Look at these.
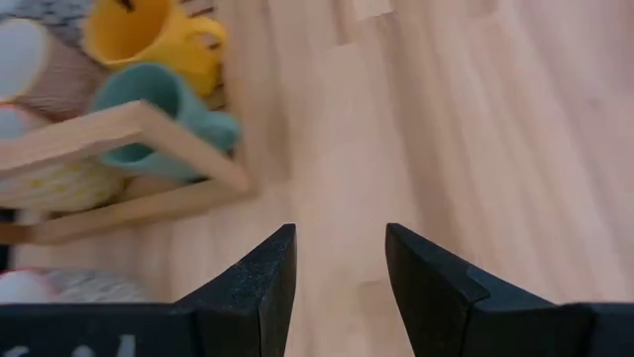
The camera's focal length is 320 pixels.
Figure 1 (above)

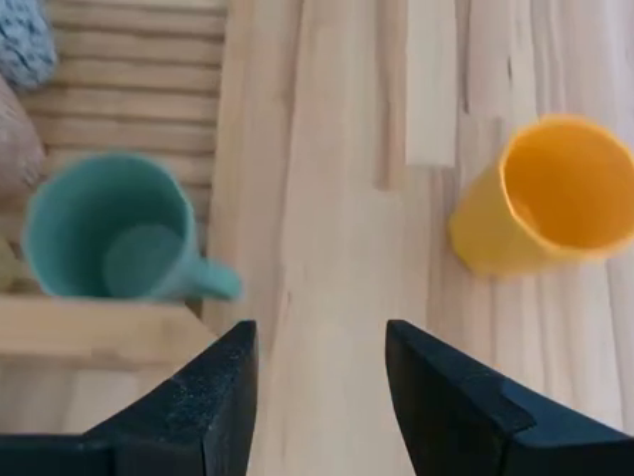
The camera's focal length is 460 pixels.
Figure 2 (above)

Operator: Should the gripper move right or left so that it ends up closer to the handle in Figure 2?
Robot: left
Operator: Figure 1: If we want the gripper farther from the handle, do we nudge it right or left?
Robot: right
